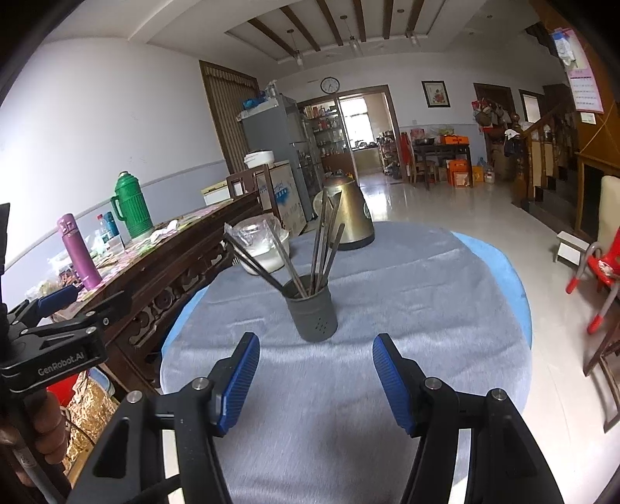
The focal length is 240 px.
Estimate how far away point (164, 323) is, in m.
0.57
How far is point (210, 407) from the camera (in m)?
0.07
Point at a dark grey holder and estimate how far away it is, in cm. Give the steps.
Location: (313, 314)
Endpoints: (291, 314), (332, 303)
Size in the image = √((332 - 291)² + (314 - 303)²) = 42 px
Actual size ≈ 7.2 cm
Distance from the camera = focal length · actual size / size in the image = 240 · 7.2 / 42 = 41.1 cm
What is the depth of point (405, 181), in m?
4.10
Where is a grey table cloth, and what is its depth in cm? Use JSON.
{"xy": [317, 433], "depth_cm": 25.4}
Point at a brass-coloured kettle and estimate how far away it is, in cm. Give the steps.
Location: (353, 212)
Endpoints: (342, 176), (354, 248)
Size in the image = √((354 - 342)² + (248 - 176)²) = 73 px
Actual size ≈ 21.4 cm
Distance from the camera = focal length · actual size / size in the image = 240 · 21.4 / 73 = 70.4 cm
